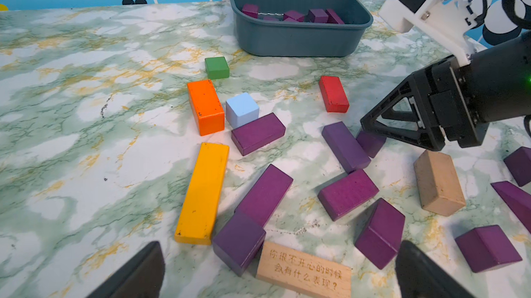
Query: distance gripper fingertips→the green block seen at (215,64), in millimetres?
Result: About 295 millimetres from the green block seen at (215,64).
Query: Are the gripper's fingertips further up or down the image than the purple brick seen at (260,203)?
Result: In the image, the gripper's fingertips appear further down.
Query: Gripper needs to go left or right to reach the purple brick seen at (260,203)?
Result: Going by the photo, left.
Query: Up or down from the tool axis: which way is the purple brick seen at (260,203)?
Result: To aim directly at the purple brick seen at (260,203), the end effector must shift, in its own frame, down.
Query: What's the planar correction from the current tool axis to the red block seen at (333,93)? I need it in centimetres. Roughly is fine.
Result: The in-plane displacement from the gripper axis to the red block seen at (333,93) amounts to 8 centimetres to the right and 4 centimetres down.
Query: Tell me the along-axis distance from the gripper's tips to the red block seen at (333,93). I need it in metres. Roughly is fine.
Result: Roughly 0.26 metres.
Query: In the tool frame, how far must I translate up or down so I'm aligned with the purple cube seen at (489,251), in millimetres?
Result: In the gripper's own frame, the vertical correction needed to align with the purple cube seen at (489,251) is 107 millimetres down.
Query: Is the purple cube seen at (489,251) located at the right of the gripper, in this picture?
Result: Yes
